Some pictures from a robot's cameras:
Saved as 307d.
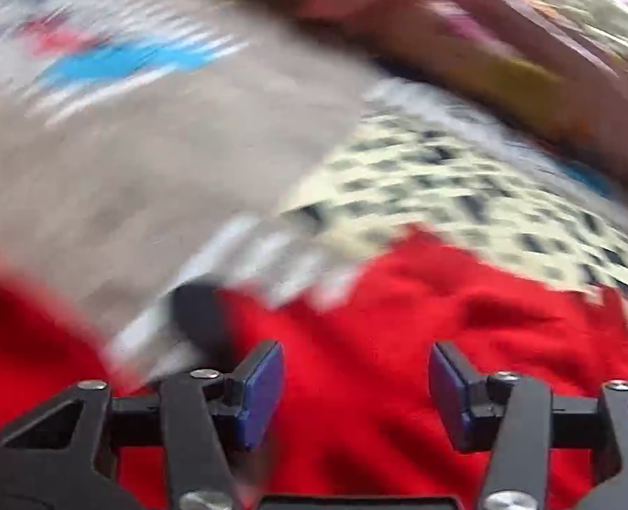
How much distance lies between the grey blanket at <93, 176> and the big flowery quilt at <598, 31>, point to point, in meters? 0.702 m
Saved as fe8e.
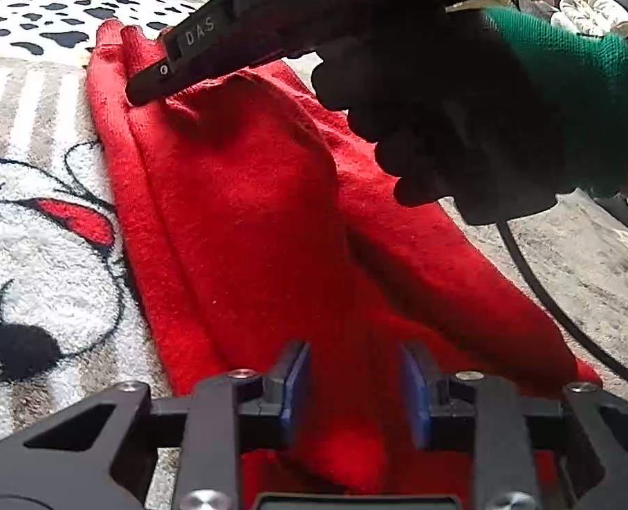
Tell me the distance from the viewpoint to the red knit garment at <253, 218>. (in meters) 0.197 m
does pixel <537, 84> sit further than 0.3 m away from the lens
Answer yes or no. no
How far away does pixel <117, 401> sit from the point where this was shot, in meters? 0.091 m
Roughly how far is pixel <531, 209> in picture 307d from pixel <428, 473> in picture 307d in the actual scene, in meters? 0.323 m
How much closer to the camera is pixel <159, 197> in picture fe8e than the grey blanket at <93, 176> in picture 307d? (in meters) 0.098 m
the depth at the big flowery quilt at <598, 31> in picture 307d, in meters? 0.626 m
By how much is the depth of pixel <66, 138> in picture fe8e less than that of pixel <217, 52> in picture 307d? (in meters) 0.287 m
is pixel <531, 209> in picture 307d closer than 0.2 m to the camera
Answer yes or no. no
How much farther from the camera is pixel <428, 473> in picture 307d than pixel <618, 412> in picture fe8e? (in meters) 0.123 m
